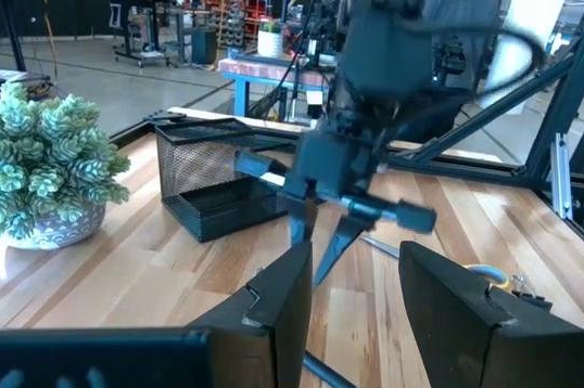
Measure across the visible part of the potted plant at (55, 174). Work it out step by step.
Actual span ~ 14.1 cm
Endpoints: (55, 99), (55, 247)
Apparent span = 247 - 99 = 148 px
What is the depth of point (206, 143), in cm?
41.1
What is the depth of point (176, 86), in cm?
389.6
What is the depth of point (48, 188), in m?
0.275
